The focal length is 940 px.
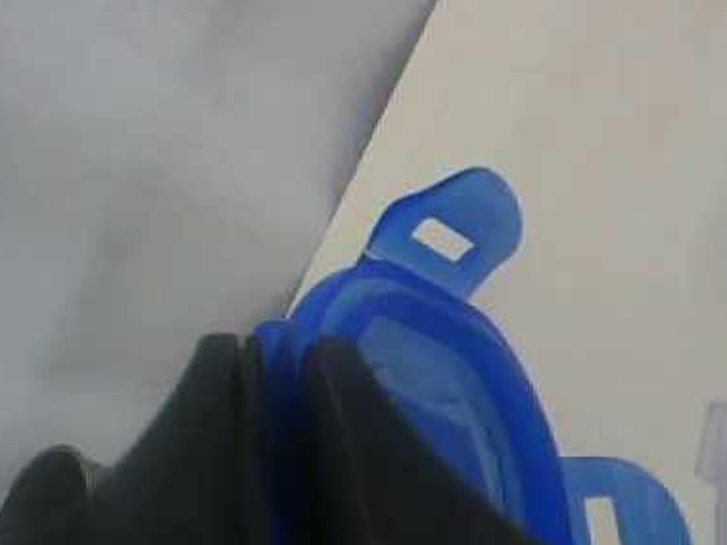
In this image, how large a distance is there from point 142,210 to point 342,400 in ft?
1.429

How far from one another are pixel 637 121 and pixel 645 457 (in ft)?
0.500

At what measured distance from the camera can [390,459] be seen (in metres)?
0.087

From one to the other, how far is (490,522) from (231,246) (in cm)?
48.6

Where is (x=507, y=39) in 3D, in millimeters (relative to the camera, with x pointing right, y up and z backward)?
(80, 130, -525)

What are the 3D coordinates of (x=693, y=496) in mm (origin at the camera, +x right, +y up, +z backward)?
(118, -80, -361)

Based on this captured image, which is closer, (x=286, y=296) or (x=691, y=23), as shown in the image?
(x=691, y=23)

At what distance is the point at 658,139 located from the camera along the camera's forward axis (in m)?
0.428

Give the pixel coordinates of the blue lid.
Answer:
(440, 386)

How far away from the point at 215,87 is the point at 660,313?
26.8 cm

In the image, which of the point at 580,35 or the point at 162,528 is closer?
the point at 162,528

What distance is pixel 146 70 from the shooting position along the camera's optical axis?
49.7 centimetres

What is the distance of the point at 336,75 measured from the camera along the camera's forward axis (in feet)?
1.866

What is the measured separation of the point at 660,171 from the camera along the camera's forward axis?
1.381 feet

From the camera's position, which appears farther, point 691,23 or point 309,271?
point 309,271

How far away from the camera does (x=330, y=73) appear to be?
0.567 m

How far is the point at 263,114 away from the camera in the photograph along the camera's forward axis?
54.5 cm

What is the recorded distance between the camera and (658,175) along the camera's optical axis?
0.421m
